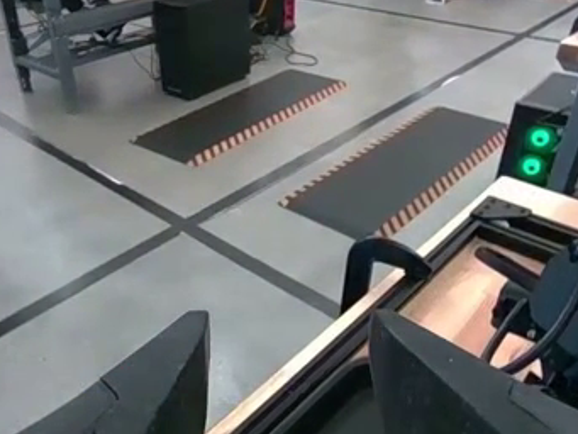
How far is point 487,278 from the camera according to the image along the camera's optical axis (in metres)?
0.673

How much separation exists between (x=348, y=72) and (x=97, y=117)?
5.632 feet

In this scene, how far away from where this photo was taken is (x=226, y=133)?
3022 millimetres

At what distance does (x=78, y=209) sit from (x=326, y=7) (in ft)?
12.466

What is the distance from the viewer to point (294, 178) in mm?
2597

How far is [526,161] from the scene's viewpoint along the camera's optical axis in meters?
2.127

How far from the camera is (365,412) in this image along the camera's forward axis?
0.502 m

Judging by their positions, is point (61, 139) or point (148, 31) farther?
point (148, 31)

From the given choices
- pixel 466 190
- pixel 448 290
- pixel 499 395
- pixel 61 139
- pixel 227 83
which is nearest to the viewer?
pixel 499 395

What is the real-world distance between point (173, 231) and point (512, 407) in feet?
7.254

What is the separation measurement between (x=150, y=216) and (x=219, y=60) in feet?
4.970

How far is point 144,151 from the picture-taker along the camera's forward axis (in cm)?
280.9

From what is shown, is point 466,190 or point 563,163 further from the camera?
point 466,190

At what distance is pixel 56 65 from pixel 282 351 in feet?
7.906

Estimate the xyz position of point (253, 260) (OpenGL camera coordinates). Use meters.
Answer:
(-0.139, -0.165, -2.069)

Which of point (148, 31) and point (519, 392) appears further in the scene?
point (148, 31)

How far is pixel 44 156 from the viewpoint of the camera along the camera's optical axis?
275.4 centimetres

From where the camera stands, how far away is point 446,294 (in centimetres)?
64.7

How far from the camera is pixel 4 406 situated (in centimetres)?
147.3

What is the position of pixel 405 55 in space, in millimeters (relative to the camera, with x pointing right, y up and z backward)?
(850, 1190, -4182)

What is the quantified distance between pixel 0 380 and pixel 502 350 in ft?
4.901

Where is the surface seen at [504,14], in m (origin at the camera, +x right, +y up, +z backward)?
(1.926, 1.822, -5.182)

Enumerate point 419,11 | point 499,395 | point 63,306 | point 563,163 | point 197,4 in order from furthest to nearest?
point 419,11 → point 197,4 → point 63,306 → point 563,163 → point 499,395
